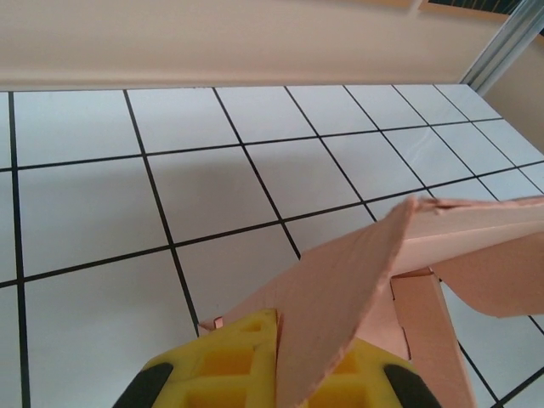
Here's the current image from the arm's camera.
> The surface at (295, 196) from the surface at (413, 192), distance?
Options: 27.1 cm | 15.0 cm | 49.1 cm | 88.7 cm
15.0 cm
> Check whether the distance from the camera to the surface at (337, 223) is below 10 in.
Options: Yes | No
No
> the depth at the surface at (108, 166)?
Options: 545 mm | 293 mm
293 mm
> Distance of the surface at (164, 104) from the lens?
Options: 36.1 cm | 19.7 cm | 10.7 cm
36.1 cm
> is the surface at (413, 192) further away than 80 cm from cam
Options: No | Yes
No
